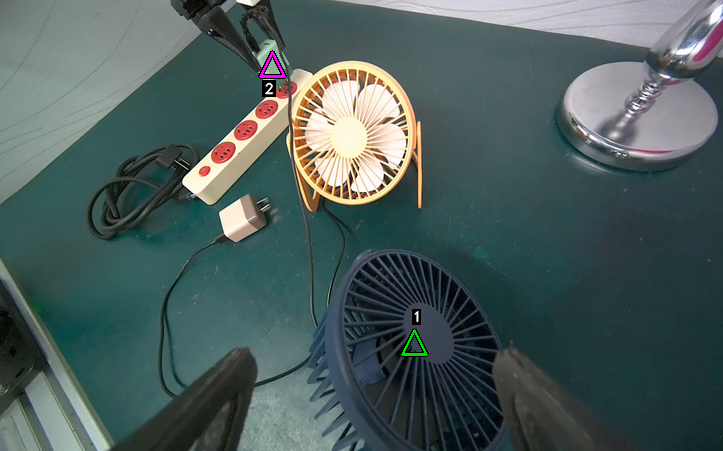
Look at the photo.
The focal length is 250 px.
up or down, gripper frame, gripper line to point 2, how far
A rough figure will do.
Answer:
4 inches up
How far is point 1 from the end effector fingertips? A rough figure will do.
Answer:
Approximately 3 inches
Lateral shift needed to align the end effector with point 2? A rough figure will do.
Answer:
5 inches left
